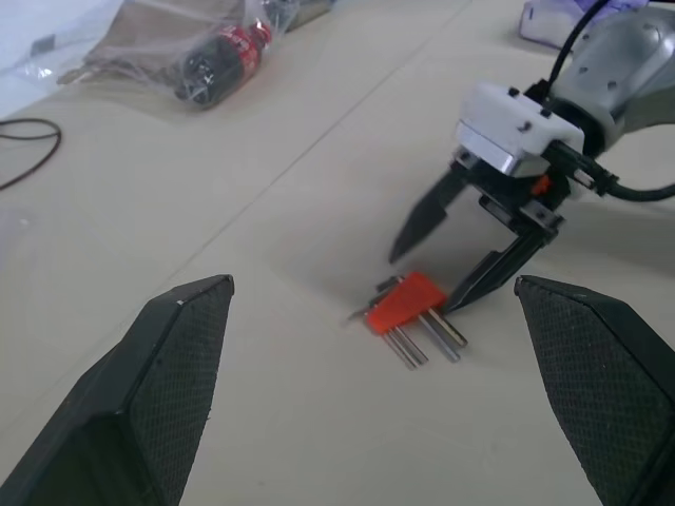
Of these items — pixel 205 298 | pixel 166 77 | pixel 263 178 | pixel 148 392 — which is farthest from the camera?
pixel 166 77

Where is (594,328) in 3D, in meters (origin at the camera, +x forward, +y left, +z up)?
(0.073, -0.045, -0.012)

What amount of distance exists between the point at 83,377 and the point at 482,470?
18.9 cm

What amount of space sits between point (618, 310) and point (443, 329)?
0.18 metres

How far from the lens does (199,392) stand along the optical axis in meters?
0.08

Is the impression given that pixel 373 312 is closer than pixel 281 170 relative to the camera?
Yes

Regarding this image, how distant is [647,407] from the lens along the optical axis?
0.200ft

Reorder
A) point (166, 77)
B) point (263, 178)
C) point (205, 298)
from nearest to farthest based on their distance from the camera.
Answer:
1. point (205, 298)
2. point (263, 178)
3. point (166, 77)

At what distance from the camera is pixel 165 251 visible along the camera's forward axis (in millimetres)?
321

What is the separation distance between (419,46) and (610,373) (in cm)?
55.3

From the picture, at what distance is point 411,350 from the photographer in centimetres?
24.5

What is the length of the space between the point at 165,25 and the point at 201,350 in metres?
0.56

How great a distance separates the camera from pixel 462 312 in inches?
10.17

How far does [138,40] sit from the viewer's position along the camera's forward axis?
512 mm

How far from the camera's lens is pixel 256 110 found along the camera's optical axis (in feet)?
1.51

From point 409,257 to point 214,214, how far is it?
16.4cm

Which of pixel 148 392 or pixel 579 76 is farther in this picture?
pixel 579 76

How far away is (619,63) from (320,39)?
446mm

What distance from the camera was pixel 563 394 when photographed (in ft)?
0.28

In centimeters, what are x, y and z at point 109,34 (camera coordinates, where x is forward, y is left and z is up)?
(54.1, 29.6, 29.2)

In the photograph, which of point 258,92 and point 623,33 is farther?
point 258,92

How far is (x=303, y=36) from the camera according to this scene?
594 millimetres

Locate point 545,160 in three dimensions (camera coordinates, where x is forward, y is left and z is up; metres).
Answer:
(0.208, -0.104, 0.048)
